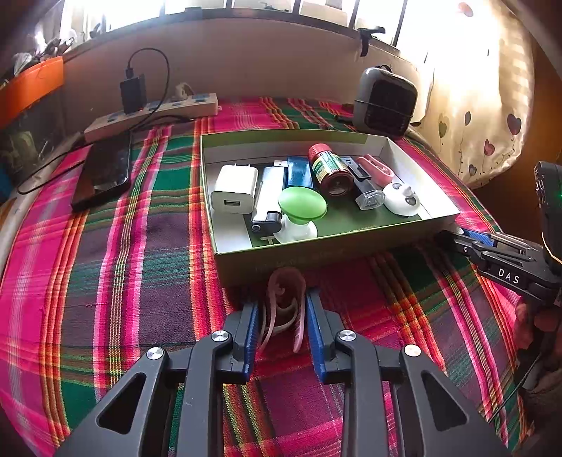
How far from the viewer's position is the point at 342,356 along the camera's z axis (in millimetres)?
70

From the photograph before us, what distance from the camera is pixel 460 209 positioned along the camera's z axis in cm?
24.6

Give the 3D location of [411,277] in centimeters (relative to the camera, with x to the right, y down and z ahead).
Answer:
(10.9, 3.2, 15.5)

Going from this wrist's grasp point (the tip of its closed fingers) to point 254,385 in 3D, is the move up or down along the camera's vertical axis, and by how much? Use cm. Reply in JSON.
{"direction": "down", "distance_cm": 4.4}

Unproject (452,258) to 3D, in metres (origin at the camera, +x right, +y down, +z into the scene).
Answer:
(0.183, 0.021, 0.177)

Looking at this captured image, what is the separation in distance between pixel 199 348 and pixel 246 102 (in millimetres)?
445

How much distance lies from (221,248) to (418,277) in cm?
16.1

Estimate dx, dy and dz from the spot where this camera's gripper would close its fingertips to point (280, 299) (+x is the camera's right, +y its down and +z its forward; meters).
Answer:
(0.000, 0.002, -0.004)

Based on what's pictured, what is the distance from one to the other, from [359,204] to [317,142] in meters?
0.094

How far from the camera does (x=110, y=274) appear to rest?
0.120m

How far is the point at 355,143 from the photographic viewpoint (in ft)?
0.809

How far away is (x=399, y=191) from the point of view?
19.6 centimetres

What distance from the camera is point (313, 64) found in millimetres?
370

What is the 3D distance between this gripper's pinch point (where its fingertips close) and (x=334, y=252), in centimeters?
4.3

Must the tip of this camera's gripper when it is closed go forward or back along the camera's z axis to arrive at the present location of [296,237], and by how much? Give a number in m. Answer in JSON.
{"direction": "forward", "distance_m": 0.024}

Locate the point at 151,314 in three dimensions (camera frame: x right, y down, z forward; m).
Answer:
(-0.080, 0.047, 0.111)

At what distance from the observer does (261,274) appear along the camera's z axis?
127 mm

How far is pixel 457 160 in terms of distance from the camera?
1.408 feet

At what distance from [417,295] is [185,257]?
0.180m

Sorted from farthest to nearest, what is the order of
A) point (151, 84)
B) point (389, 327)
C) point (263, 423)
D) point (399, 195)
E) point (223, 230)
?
point (151, 84)
point (399, 195)
point (223, 230)
point (389, 327)
point (263, 423)

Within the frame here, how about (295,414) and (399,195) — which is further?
(399,195)

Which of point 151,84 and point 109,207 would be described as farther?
point 151,84

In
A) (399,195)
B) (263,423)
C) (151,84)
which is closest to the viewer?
(263,423)

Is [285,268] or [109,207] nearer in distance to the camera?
[285,268]

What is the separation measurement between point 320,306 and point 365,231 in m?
0.058

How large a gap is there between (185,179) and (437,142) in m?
0.668

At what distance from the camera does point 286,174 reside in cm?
19.3
